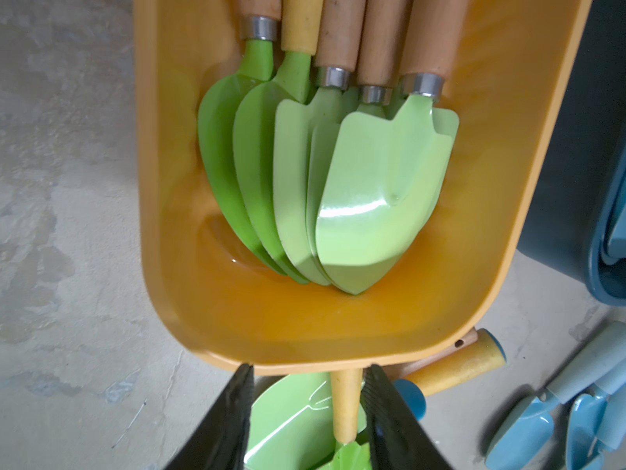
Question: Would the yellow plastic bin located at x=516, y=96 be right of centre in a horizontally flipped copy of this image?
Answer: no

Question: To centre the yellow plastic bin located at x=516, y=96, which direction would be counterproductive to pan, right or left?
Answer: left

